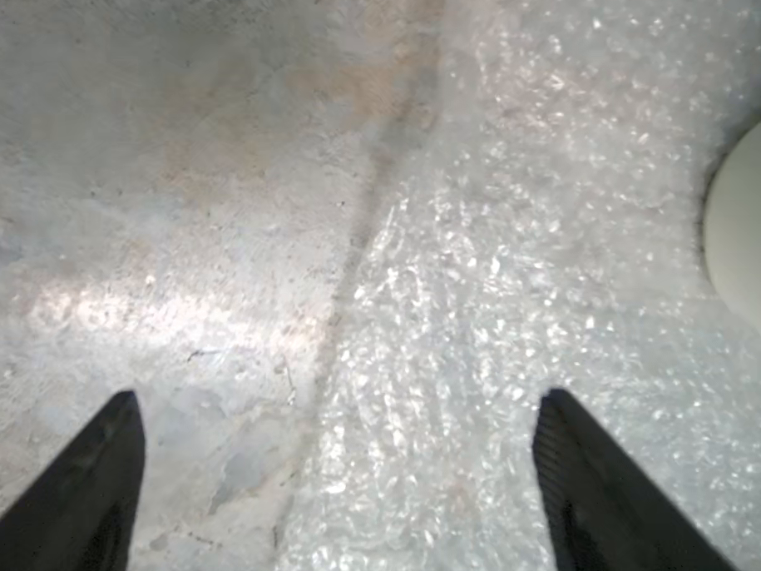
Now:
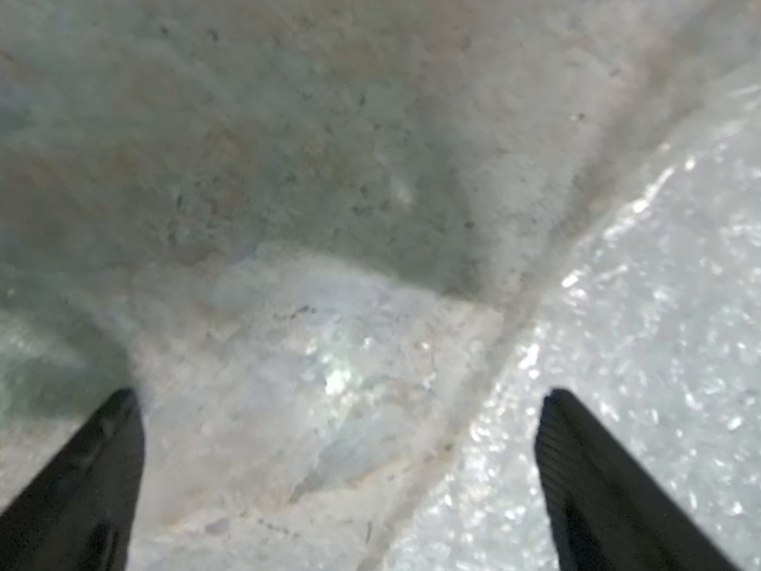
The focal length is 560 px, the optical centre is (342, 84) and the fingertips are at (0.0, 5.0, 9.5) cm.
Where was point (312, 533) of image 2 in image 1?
[231, 542]
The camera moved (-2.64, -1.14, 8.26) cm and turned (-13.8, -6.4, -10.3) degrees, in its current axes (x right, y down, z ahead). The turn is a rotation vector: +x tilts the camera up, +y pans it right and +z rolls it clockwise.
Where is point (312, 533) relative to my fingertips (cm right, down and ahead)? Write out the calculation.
Match in image 1: (231, 542)
Lens distortion: small
With the camera's turn undone = (231, 542) rotated by (13.8, 6.4, 10.3) degrees = (249, 328)
Parallax in y = 328 - 533 = -205 px
Pixels from centre = 328 - 84 = 244 px
Depth = (focal length * move down - pixels from centre * move ahead) / parallax = (560 * (-1.14) - 244 * 8.26) / (-205) = (-638.4 - 2015.44) / (-205) = -2653.84 / (-205) = 12.9 cm
Right of the camera ~ -0.7 cm
Down from the camera ~ 9.7 cm
From the fingertips = (right, down, depth) - fingertips = (-0.7, 9.7, 12.9) - (0.0, 5.0, 9.5) = (-0.7, 4.7, 3.4) cm
Would the fingertips close on that exact spot? no
